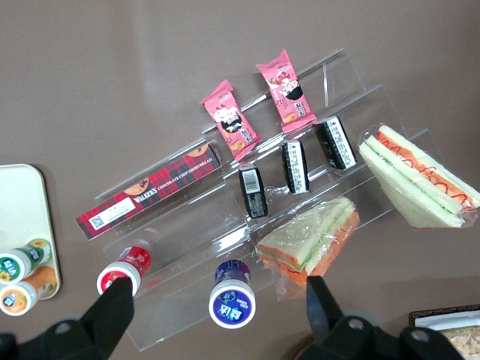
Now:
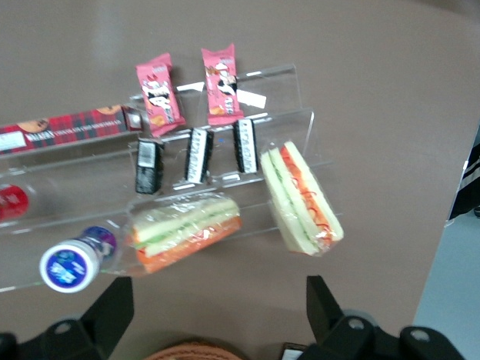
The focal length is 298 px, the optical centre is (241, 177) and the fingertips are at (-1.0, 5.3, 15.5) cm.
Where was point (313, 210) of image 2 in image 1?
[442, 184]
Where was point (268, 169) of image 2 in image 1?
[373, 159]
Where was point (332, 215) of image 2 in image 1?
[464, 183]
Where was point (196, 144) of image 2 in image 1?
[293, 156]
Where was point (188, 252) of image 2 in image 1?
[331, 260]
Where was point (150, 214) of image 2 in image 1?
[284, 235]
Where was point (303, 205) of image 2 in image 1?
[428, 182]
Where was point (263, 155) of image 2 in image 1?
[361, 146]
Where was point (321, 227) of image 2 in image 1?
[458, 198]
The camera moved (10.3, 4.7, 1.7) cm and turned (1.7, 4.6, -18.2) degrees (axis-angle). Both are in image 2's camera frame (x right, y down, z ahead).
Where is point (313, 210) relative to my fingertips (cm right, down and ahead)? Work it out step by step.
In image 1: (442, 184)
Lens distortion: small
Without the rotation = (442, 184) rotated by (-1.7, -4.6, 18.2) degrees = (397, 248)
Shift in x = 397 - 313 = 84 px
Pixels from centre = 397 - 241 = 156 px
Depth = (focal length * move right - pixels from centre * move ahead) / shift = (298 * 10.3 - 156 * 1.7) / 84 = (3069.4 - 265.2) / 84 = 2804.2 / 84 = 33.4 cm
Right of the camera: about 8.2 cm
Down from the camera: about 3.8 cm
From the fingertips = (right, down, depth) - fingertips = (8.2, 3.8, 33.4) - (-1.0, 5.3, 15.5) = (9.2, -1.5, 17.9) cm
If I closed now, would that point be between the fingertips? no
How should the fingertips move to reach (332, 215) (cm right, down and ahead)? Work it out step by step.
In image 1: (464, 183)
Lens distortion: small
Without the rotation = (464, 183) rotated by (-1.7, -4.6, 18.2) degrees = (416, 254)
Shift in x = 416 - 332 = 84 px
Pixels from centre = 416 - 241 = 175 px
Depth = (focal length * move right - pixels from centre * move ahead) / shift = (298 * 10.3 - 175 * 1.7) / 84 = (3069.4 - 297.5) / 84 = 2771.9 / 84 = 33.0 cm
Right of the camera: about 10.2 cm
Down from the camera: about 4.3 cm
From the fingertips = (right, down, depth) - fingertips = (10.2, 4.3, 33.0) - (-1.0, 5.3, 15.5) = (11.2, -1.0, 17.5) cm
If I closed now, would that point be between the fingertips? no
